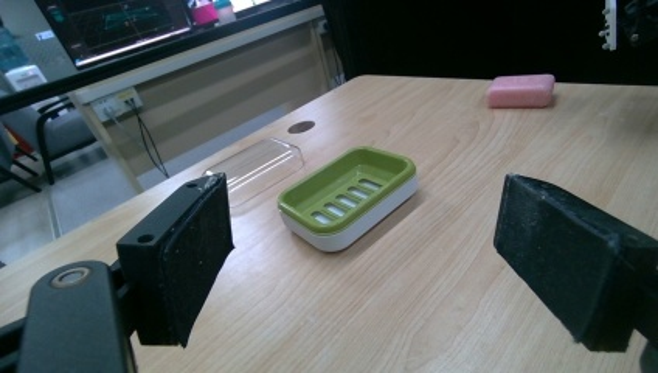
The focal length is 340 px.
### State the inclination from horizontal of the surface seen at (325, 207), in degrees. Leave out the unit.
0

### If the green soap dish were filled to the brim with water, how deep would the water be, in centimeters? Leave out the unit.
2.7

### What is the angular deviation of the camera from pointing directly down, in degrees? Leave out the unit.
57

